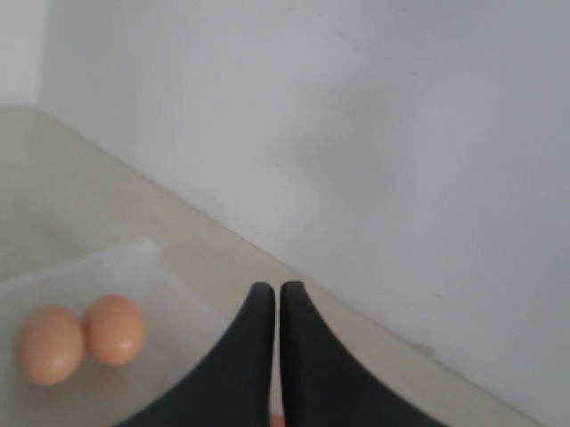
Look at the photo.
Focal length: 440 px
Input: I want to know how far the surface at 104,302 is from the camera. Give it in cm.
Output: Roughly 33.7 cm from the viewpoint.
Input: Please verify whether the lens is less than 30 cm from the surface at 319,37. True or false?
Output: False
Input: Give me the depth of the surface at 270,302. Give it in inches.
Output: The depth is 4.0 in.
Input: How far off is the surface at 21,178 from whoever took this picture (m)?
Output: It's roughly 0.589 m from the lens.
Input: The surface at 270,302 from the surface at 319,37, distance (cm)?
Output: approx 42.3 cm
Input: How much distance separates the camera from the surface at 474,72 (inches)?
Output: Around 15.5 in.
